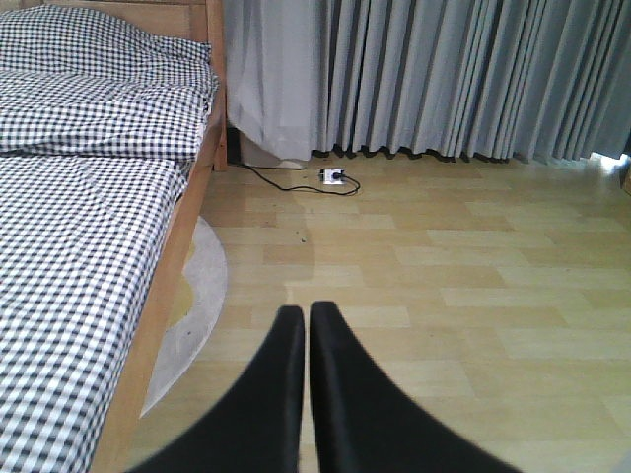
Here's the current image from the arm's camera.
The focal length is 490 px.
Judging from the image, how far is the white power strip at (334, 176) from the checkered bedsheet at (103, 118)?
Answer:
Around 1.169 m
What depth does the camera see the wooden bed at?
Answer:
Around 1.885 m
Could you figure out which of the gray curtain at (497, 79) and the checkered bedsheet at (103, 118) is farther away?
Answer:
The gray curtain
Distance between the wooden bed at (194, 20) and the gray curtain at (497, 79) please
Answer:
Around 1.415 m
